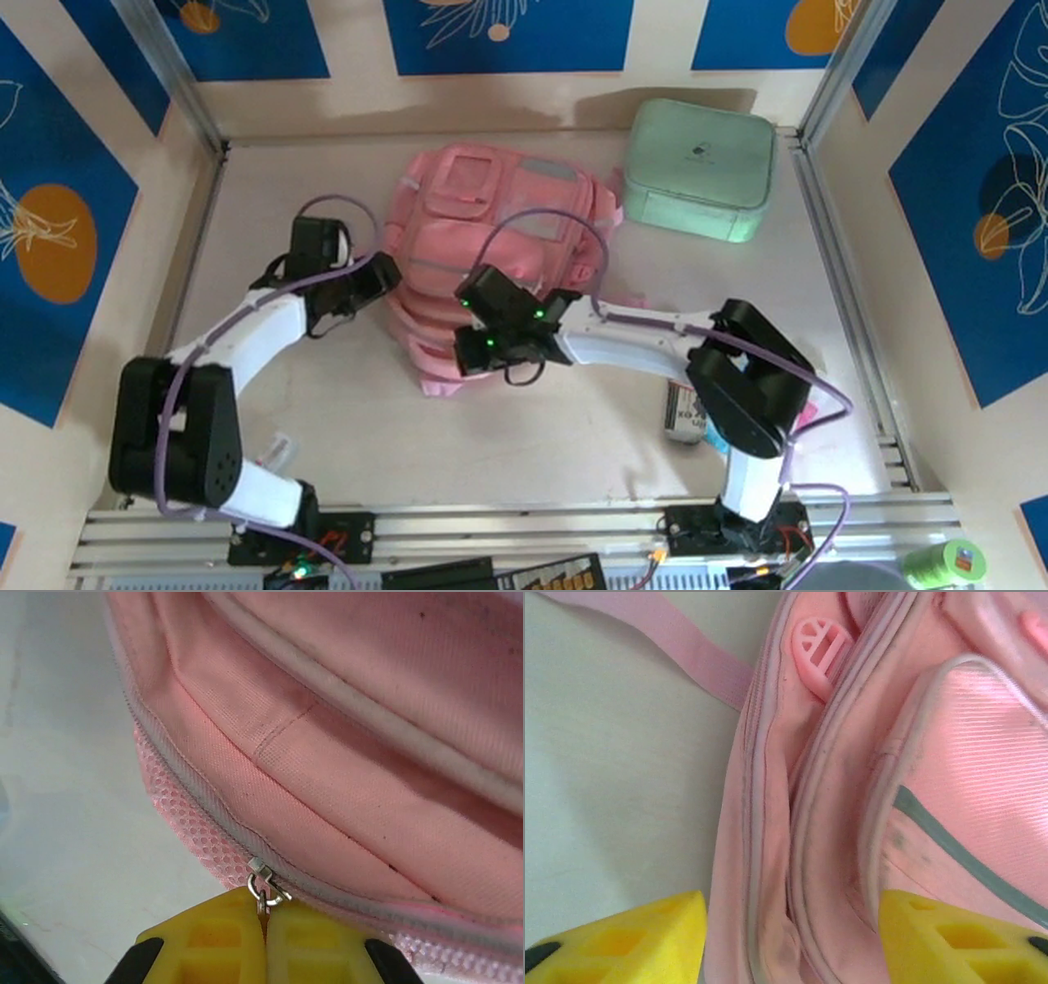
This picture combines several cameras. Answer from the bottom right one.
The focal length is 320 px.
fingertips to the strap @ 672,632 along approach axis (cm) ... 10.6
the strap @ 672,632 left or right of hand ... left
